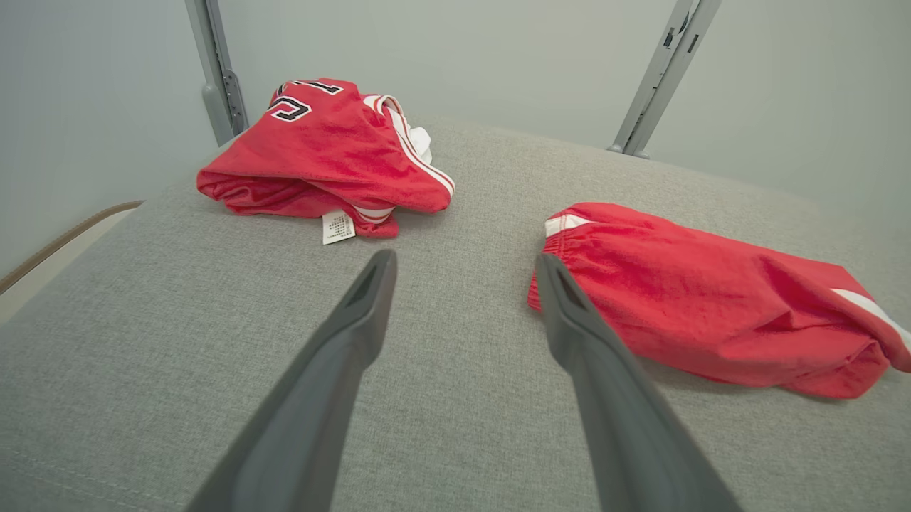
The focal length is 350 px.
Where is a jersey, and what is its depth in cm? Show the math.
Pixel: (328, 153)
Edge pixels: (245, 131), (450, 201)
Apparent size = sqrt((450 - 245)^2 + (201 - 131)^2) = 217 px
Actual size ≈ 16.8 cm
Depth = focal length * actual size / apparent size = 350 * 16.8 / 217 = 27.1 cm
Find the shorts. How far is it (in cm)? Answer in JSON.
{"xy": [712, 299], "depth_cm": 20.1}
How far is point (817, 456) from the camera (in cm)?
20.7
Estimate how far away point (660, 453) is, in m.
0.056
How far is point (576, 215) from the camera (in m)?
0.269
